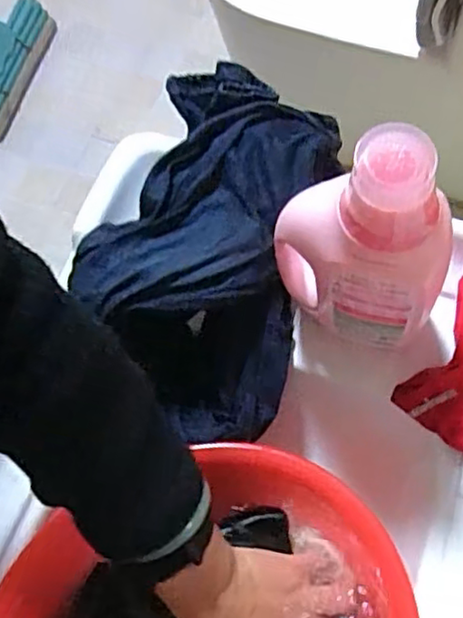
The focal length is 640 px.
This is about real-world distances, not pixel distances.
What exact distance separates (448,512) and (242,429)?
184mm

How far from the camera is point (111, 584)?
1.837ft

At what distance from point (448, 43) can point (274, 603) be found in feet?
2.85

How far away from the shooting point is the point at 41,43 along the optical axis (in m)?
1.54

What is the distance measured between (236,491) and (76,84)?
4.016 feet

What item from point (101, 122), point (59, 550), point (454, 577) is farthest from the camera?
point (101, 122)

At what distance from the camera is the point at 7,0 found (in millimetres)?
1858

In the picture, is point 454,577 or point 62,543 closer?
point 454,577

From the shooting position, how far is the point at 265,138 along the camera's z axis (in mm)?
516

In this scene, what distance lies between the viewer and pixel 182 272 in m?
0.49

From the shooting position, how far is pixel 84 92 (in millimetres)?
1511

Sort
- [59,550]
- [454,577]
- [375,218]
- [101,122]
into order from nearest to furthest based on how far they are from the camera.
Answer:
1. [375,218]
2. [454,577]
3. [59,550]
4. [101,122]

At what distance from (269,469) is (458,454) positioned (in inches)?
6.20

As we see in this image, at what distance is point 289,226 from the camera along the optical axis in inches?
16.66

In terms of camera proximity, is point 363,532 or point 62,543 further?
point 62,543

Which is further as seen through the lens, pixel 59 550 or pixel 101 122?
pixel 101 122

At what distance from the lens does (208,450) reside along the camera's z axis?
1.755 feet

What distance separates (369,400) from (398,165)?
27.2 centimetres

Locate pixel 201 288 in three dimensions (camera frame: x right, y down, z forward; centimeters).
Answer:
(-1.8, -1.5, 49.7)

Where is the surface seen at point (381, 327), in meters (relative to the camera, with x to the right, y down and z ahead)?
(0.119, 0.015, 0.483)

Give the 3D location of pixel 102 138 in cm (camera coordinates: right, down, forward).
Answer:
(-27.2, -38.5, 151.8)

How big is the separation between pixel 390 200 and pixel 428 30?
79.6 centimetres

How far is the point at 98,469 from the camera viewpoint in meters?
0.39
